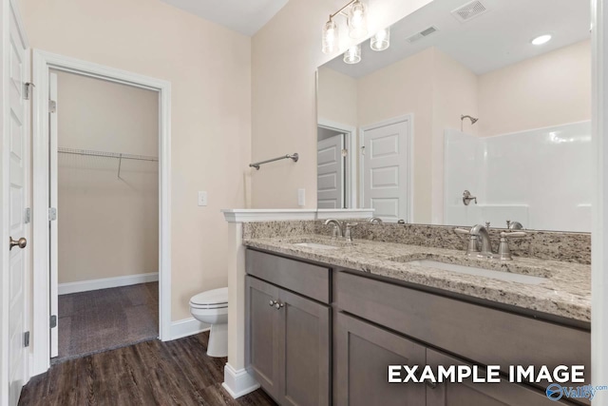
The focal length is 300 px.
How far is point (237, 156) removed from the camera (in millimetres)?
2838

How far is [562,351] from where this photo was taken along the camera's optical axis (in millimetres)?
646

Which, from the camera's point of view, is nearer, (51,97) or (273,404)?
(273,404)

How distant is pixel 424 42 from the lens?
1532mm

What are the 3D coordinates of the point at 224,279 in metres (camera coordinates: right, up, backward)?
(-0.71, -0.68, -2.74)

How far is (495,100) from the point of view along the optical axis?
127 centimetres

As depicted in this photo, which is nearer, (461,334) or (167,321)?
(461,334)

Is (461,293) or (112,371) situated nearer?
(461,293)

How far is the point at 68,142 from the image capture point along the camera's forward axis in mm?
3488

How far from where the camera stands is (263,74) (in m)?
2.75

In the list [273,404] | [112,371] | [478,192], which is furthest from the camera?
[112,371]

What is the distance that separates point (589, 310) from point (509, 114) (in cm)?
89

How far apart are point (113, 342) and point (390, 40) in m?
2.83

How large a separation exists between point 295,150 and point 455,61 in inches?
49.4

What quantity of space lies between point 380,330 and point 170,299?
1.95 metres

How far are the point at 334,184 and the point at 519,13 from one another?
1.23 m

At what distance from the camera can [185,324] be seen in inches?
97.3

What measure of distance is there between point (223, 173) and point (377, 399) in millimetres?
2178

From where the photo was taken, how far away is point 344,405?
115 centimetres

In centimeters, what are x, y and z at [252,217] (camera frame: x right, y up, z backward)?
(-30, -8, -178)

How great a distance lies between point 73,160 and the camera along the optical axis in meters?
3.55

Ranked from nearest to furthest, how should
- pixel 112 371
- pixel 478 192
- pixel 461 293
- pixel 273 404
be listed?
pixel 461 293
pixel 478 192
pixel 273 404
pixel 112 371

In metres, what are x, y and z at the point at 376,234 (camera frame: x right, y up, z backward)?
(0.42, -0.18, -1.76)
